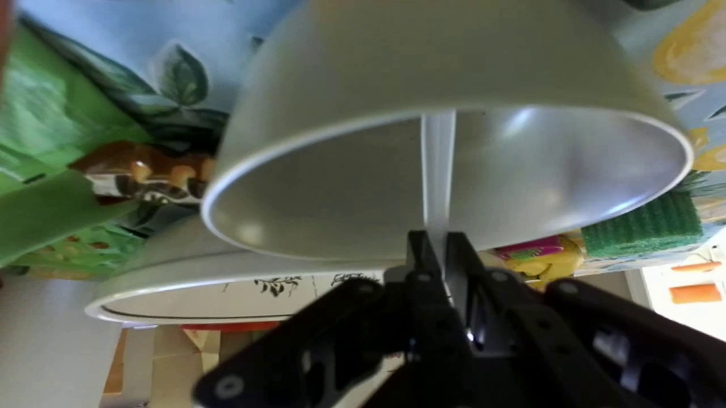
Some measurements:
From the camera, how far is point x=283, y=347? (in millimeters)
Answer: 93mm
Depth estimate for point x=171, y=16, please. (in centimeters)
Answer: 13.5cm
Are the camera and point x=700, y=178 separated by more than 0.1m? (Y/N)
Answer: Y
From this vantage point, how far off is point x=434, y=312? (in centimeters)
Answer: 10.0cm
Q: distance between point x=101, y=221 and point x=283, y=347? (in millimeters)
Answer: 186mm
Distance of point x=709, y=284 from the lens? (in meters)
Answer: 2.686m
